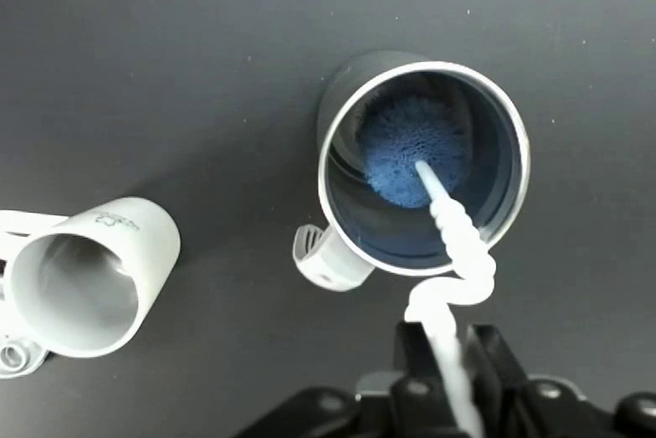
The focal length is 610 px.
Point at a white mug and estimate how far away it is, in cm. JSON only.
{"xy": [88, 260], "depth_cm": 46.9}
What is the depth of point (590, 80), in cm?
44.9
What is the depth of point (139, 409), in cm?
55.2
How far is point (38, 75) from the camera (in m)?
0.445
